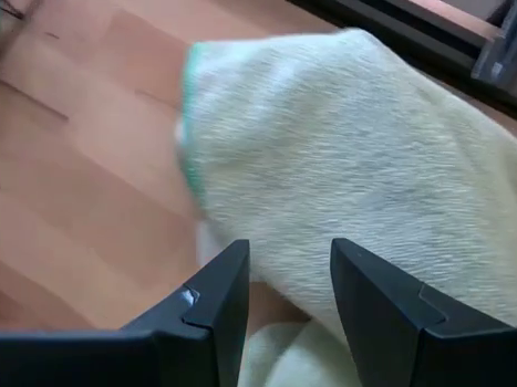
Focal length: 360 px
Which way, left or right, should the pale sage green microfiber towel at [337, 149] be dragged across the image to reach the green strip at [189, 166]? Left.
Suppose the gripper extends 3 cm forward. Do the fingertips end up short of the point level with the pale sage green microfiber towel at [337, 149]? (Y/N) Y.
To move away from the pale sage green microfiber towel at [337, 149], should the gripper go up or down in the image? Down.
